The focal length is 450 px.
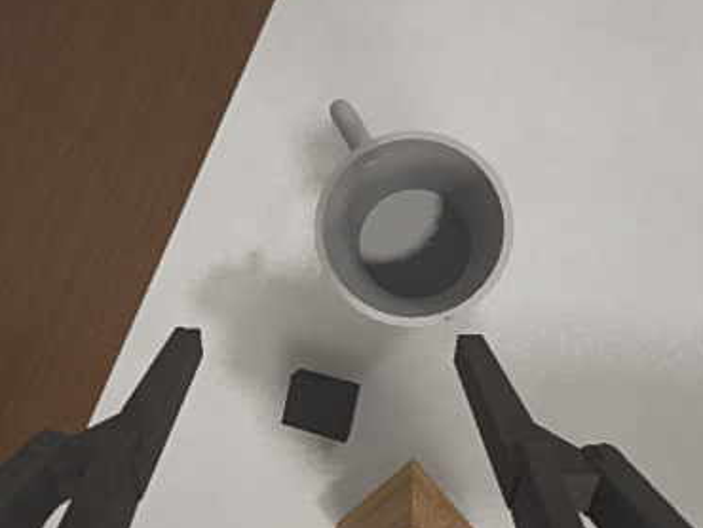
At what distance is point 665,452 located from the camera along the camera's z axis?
243 mm

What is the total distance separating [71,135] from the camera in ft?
4.377

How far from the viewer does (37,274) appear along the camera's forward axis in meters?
1.343

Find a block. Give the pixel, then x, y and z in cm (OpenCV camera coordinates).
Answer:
(320, 405), at (-1.8, 7.7, 25.0)

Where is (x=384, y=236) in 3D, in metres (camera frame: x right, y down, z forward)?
(0.018, -0.017, 0.261)

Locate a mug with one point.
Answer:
[411, 225]

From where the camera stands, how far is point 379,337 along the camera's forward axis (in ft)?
0.869

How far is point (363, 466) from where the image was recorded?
0.265 m

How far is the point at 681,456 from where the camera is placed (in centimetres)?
24.2

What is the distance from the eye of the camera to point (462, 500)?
0.257 m

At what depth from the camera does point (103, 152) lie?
1.316 meters
